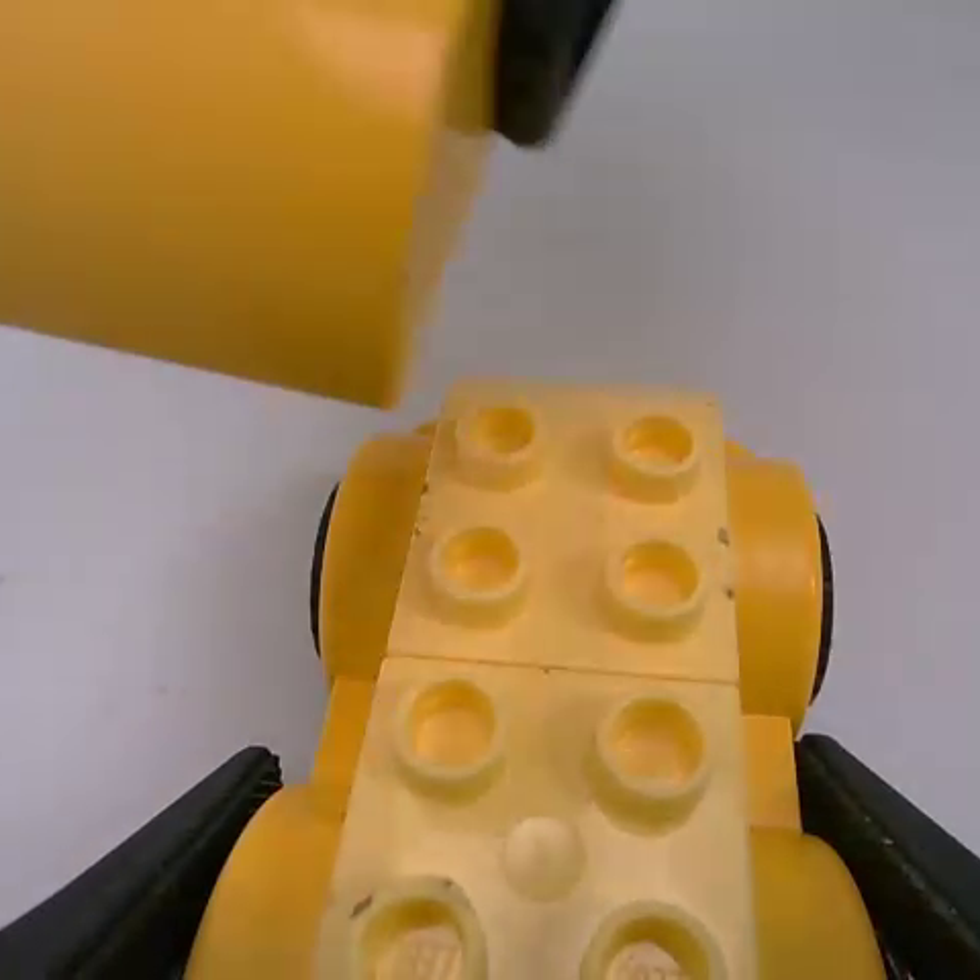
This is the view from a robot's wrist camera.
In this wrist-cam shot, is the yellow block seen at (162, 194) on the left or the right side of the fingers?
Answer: My answer: left.
